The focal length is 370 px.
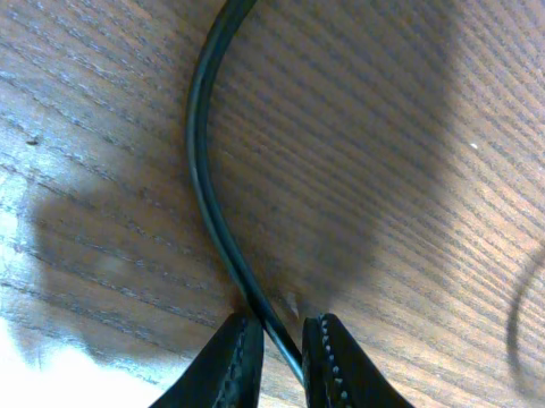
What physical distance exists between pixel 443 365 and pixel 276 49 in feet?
0.381

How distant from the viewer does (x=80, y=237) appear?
0.260 feet

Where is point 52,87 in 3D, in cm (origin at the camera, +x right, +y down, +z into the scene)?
(-4.2, -2.2, 7.1)

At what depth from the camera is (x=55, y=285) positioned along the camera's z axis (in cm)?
8.0

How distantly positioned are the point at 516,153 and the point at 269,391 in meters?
0.103

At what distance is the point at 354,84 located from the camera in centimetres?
9.0

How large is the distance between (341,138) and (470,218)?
53 millimetres

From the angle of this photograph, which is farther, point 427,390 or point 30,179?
point 427,390

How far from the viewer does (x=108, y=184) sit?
78 millimetres

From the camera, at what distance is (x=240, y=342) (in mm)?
79

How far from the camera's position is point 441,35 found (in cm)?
9.3

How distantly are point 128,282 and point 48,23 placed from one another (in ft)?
0.179

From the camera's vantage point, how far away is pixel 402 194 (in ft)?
0.335

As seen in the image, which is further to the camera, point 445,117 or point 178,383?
point 445,117

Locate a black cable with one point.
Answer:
(204, 194)

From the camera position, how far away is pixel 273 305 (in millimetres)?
98

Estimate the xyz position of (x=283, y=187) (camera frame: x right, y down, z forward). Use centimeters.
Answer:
(0.3, -0.4, 9.1)

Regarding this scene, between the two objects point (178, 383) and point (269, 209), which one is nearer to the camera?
point (178, 383)
